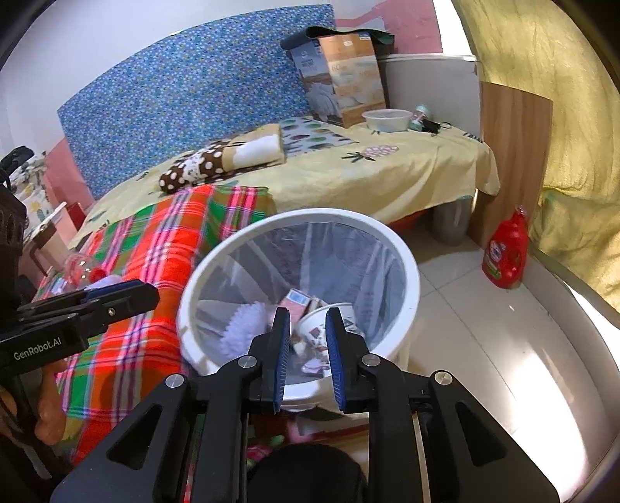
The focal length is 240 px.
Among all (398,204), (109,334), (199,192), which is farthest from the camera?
(398,204)

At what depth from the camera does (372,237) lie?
26.8 cm

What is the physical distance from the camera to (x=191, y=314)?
0.217m

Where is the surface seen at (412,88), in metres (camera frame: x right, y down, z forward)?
(0.516, -0.796, 0.832)

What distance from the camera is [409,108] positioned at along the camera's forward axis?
931 mm

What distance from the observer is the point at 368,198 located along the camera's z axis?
60.9 cm

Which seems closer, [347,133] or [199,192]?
[199,192]

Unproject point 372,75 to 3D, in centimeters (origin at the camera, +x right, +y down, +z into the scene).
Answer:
(34.3, -90.2, 90.0)

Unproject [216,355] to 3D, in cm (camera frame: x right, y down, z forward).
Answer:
(-7.8, 8.9, 19.2)

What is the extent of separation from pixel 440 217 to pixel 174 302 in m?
0.934

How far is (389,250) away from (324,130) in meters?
0.997

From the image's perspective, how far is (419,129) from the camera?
0.799m

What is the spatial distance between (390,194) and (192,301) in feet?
1.870

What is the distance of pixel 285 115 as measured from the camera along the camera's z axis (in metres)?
1.291

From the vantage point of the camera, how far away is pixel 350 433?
0.294 metres

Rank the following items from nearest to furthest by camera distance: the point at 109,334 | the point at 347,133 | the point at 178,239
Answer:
the point at 109,334
the point at 178,239
the point at 347,133

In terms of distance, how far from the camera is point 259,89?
1.150 metres

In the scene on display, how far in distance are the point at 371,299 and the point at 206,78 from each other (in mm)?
1460

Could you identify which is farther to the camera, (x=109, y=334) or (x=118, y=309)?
(x=109, y=334)

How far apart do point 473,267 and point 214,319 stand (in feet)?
3.084

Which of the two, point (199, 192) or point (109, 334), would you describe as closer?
point (109, 334)

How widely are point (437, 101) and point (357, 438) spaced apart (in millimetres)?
1161

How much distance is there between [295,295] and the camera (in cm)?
33.3
